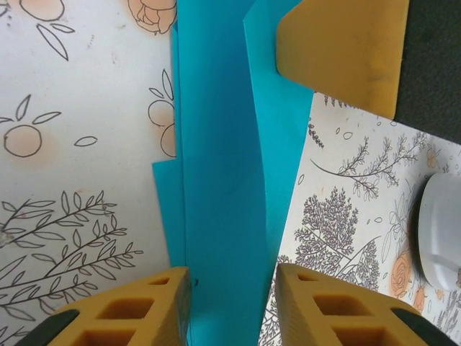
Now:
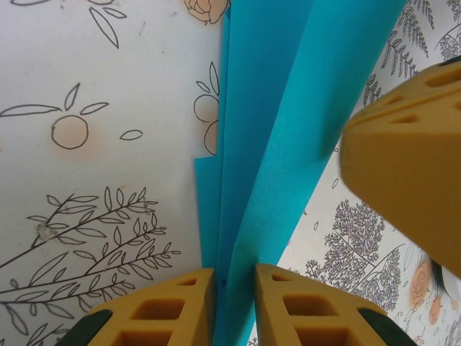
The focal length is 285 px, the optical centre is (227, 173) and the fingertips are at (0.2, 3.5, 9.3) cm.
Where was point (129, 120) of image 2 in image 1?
[82, 128]
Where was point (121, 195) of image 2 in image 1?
[78, 199]
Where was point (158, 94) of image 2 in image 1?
[111, 102]
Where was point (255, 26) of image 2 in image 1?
[200, 34]
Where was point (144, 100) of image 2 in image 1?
[97, 108]
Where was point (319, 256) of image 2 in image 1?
[290, 251]
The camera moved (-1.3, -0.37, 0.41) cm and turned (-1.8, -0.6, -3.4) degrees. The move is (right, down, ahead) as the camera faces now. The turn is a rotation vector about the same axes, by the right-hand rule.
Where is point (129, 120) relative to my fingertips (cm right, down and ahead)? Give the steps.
Same point in image 1: (82, 128)
Lens distortion: small
Corrected for the turn = (82, 128) rotated by (1.8, 0.6, 3.4) degrees = (88, 111)
Disparity in x = 88 − 129 = -41 px
Pixels from centre = 88 − 227 = -139 px
Depth = (focal length × move right − pixels from centre × move ahead) / disparity = (285 × (-1.3) − (-139) × 0.41) / (-41) = (-370.5 − (-56.99)) / (-41) = -313.51 / (-41) = 7.6 cm
Right of the camera = (x − centre x) × depth / focal length = (129 − 227) × 7.6 / 285 = -2.6 cm
Down from the camera = (y − centre y) × depth / focal length = (120 − 173) × 7.6 / 285 = -1.4 cm
From the fingertips = (right, down, depth) − fingertips = (-2.6, -1.4, 7.6) − (0.2, 3.5, 9.3) = (-2.8, -4.9, -1.7) cm
Between the fingers? no
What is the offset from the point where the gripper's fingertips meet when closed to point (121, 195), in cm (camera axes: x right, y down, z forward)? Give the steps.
Same point in image 1: (78, 199)
Lens distortion: small
Corrected for the turn = (78, 199) rotated by (1.8, 0.6, 3.4) degrees = (81, 181)
Disparity in x = 81 − 121 = -40 px
Pixels from centre = 81 − 227 = -146 px
Depth = (focal length × move right − pixels from centre × move ahead) / disparity = (285 × (-1.3) − (-146) × 0.41) / (-40) = (-370.5 − (-59.86)) / (-40) = -310.64 / (-40) = 7.8 cm
Right of the camera = (x − centre x) × depth / focal length = (121 − 227) × 7.8 / 285 = -2.9 cm
Down from the camera = (y − centre y) × depth / focal length = (195 − 173) × 7.8 / 285 = 0.6 cm
From the fingertips = (right, down, depth) − fingertips = (-2.9, 0.6, 7.8) − (0.2, 3.5, 9.3) = (-3.1, -2.9, -1.5) cm
Between the fingers? no
